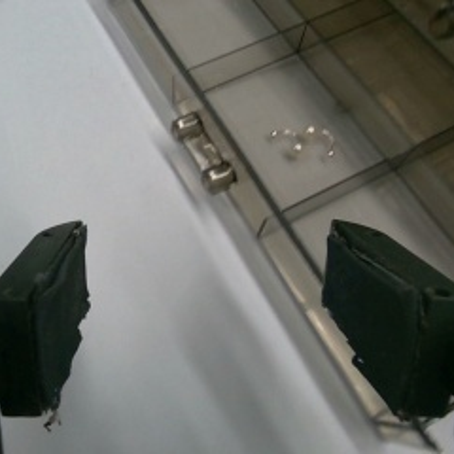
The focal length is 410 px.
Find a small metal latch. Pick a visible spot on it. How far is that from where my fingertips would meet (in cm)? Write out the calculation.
Where the fingertips would meet: pixel (204, 250), depth ≈ 11.2 cm
Small metal latch: pixel (218, 174), depth ≈ 14.9 cm
Forward = object depth - fingertip depth = 14.9 - 11.2 = 3.7 cm
Right of the fingertips ≈ 0.8 cm
Down from the fingertips ≈ -2.5 cm
Total distance = √(forward² + right² + down²) = √(3.7² + 0.8² + (-2.5)²) = 4.5 cm
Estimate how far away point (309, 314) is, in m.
0.148
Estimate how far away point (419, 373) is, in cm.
6.7
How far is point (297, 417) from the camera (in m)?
0.136
